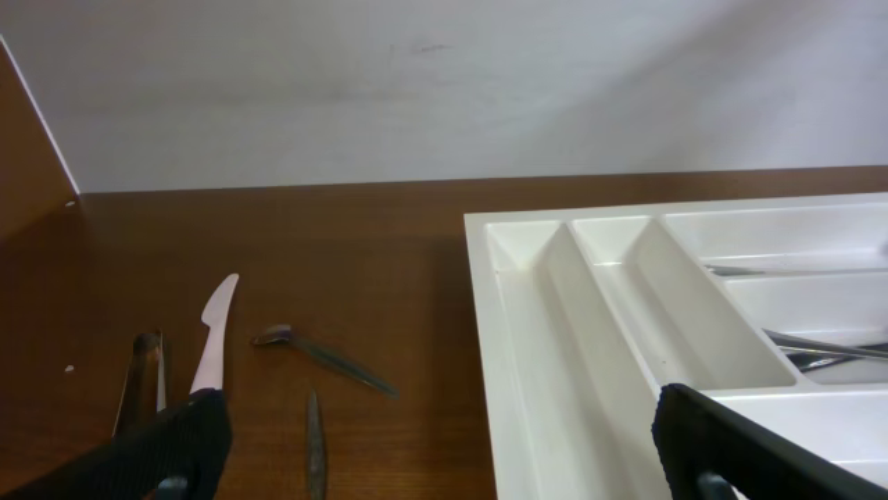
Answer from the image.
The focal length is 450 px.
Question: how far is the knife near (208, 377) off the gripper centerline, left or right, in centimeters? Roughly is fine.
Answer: left 17cm

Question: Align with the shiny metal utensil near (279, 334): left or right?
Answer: left

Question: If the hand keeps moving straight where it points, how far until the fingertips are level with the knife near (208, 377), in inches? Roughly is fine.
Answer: 7in

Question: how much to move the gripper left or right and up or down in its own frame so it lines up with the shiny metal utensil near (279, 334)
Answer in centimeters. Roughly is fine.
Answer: left 13cm / down 15cm

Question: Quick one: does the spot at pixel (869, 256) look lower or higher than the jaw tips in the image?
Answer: higher

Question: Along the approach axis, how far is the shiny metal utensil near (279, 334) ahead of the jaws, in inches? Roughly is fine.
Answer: 9in

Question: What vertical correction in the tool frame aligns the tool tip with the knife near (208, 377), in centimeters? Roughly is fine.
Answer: down 15cm

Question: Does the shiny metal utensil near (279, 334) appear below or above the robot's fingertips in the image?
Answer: above

